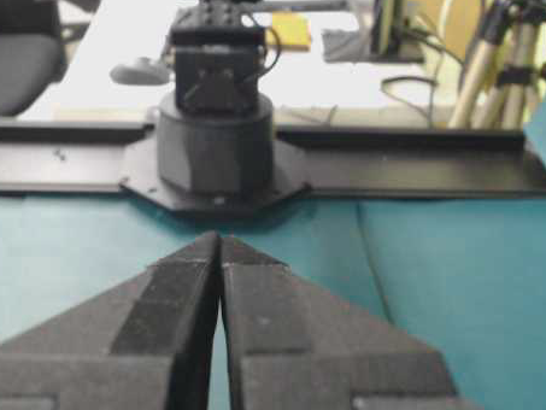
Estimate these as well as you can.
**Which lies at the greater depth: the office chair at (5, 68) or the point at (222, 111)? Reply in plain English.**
The office chair at (5, 68) is deeper.

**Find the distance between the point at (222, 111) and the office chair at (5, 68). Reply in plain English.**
My estimate is 112.1 cm.

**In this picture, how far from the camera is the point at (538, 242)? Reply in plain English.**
I'd say 74.8 cm.

